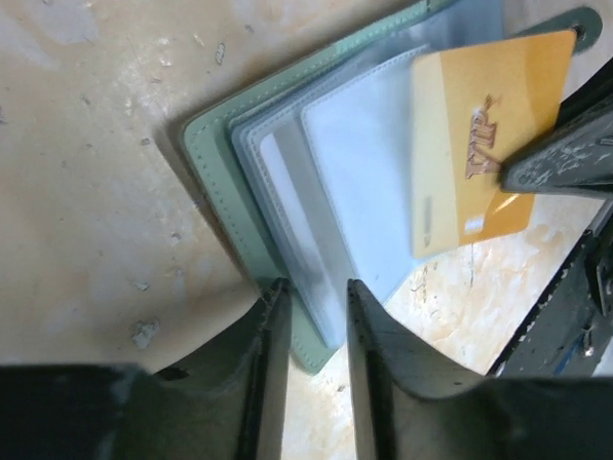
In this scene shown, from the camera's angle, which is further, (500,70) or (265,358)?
(500,70)

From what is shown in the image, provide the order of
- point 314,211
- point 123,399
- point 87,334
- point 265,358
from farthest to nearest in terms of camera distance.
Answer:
point 314,211, point 87,334, point 265,358, point 123,399

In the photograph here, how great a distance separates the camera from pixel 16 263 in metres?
0.108

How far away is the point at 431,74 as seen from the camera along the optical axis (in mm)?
141

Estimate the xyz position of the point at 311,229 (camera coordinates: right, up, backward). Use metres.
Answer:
(0.002, 0.000, -0.144)

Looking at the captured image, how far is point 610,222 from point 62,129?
0.375 m

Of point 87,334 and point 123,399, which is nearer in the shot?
point 123,399

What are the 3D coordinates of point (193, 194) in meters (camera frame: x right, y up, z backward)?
(-0.034, 0.011, -0.133)

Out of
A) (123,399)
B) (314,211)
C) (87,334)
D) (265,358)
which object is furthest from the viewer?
(314,211)

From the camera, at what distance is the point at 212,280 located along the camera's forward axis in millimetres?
141

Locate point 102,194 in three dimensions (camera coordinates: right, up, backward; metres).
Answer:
(-0.054, 0.009, -0.118)

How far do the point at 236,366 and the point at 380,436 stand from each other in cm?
2.8

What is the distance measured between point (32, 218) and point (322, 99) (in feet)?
0.271

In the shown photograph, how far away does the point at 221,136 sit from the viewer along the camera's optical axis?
0.421 ft

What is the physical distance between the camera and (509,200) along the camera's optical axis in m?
0.179

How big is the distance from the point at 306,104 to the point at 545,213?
0.698 feet

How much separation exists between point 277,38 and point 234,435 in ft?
0.402

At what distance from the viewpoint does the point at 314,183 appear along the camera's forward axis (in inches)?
5.46

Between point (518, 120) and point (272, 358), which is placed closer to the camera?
point (272, 358)

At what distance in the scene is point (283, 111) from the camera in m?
0.128

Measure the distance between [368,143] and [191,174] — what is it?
5.6 centimetres

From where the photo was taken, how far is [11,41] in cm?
10.2

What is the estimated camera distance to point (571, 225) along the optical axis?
0.304m
